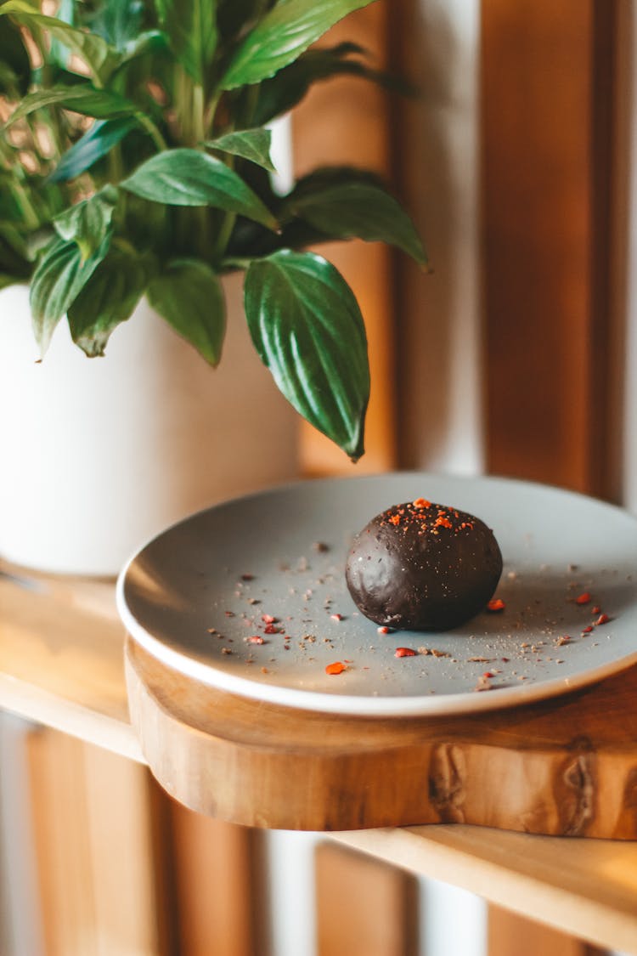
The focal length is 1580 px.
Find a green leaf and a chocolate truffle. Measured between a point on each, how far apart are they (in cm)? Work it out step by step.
Green leaf: at (312, 342), depth ≈ 49.8 cm
Chocolate truffle: at (423, 567), depth ≈ 47.5 cm
Difference in the image plane ≈ 7.7 cm
Depth difference = 49.8 - 47.5 = 2.3 cm
Straight-line distance = sqrt(difference in the image plane^2 + depth difference^2) = sqrt(7.7^2 + 2.3^2) = 8.0 cm
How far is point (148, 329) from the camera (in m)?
0.571
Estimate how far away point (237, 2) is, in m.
0.583
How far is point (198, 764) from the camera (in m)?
0.439
